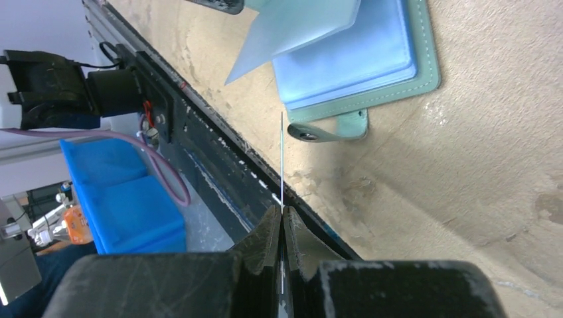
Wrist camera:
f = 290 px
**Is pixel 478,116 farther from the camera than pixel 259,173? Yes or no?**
no

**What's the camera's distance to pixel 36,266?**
That's 105.1 centimeters.

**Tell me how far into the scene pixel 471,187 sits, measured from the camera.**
That's 13.0 centimeters.

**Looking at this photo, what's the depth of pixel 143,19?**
The camera is 37.0 centimeters from pixel 143,19.

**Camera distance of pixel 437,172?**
Somewhere near 14.0 centimeters.

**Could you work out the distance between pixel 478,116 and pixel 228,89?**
20.2 centimeters or so.

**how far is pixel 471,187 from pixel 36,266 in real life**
Close to 141.6 centimeters.

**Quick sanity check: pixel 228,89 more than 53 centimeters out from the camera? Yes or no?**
no

